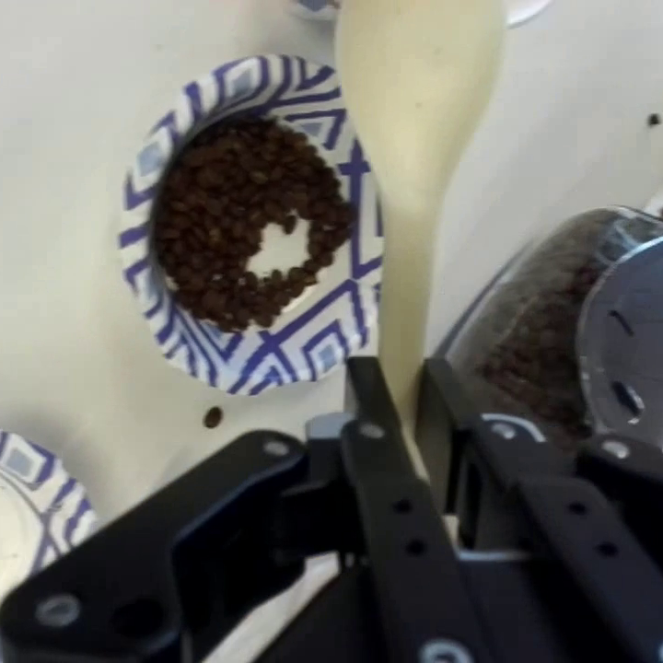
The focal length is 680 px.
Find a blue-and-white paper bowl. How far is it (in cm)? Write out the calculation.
Position in the image: (278, 86)
Edges: (212, 71), (285, 383)
Apparent span = √((285 - 212)² + (383 - 71)²) = 320 px
Real span ≈ 14.2 cm
Distance = focal length × real span / apparent span = 680 × 14.2 / 320 = 30.2 cm
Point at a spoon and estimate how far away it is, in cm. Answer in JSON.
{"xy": [417, 53], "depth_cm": 14.1}
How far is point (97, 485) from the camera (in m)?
0.33
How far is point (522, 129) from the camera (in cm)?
40.7
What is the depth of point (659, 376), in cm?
30.0
